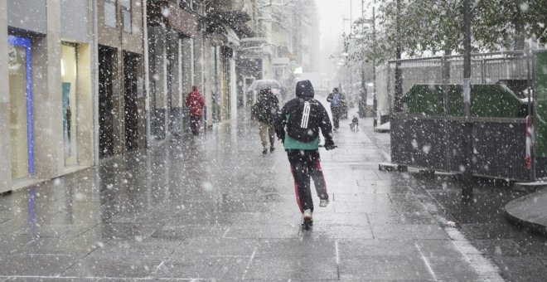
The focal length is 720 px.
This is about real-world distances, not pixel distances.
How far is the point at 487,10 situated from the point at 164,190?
9.38m

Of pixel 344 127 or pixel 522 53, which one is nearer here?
pixel 522 53

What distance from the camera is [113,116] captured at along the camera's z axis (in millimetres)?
18328

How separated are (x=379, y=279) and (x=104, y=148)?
43.7ft

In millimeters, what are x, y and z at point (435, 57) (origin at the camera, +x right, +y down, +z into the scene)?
(2841, -1460, 12695)

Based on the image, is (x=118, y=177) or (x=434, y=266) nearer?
(x=434, y=266)

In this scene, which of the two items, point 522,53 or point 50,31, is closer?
point 522,53

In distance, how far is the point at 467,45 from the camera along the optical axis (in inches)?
387

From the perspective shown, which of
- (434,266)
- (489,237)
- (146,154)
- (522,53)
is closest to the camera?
(434,266)

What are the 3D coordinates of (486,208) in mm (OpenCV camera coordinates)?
(2723, 865, 9273)

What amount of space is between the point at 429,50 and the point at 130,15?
9707 mm

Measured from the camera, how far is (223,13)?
3139 centimetres

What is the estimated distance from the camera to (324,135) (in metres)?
8.60

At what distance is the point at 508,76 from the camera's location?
1141 cm

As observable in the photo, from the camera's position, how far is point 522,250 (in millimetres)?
6844

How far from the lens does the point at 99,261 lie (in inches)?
256

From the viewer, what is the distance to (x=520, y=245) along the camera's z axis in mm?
7094

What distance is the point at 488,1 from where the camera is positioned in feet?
54.6

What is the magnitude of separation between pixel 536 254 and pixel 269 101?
35.7ft

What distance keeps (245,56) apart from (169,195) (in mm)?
40064

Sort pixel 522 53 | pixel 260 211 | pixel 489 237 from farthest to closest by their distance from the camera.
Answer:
pixel 522 53 > pixel 260 211 > pixel 489 237

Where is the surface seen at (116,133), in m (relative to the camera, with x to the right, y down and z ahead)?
(-4.01, -0.20, 18.47)

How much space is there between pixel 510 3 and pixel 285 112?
32.1 ft
